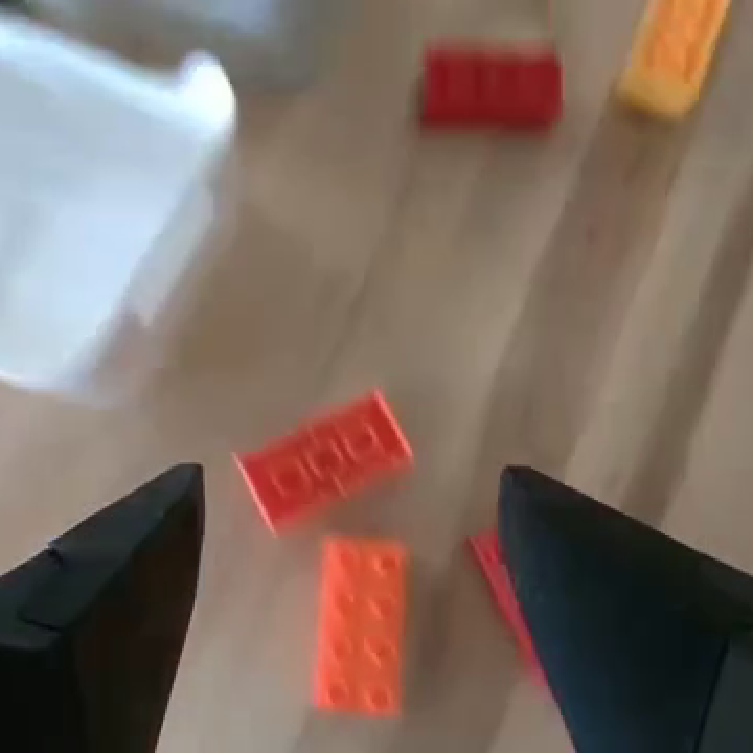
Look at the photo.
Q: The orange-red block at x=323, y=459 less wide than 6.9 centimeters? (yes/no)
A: yes
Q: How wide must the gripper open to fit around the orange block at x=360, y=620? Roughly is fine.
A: About 3 centimeters.
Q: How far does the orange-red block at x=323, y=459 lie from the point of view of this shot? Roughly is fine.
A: About 27 centimeters from the camera.
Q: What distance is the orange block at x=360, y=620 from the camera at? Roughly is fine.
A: About 26 centimeters from the camera.
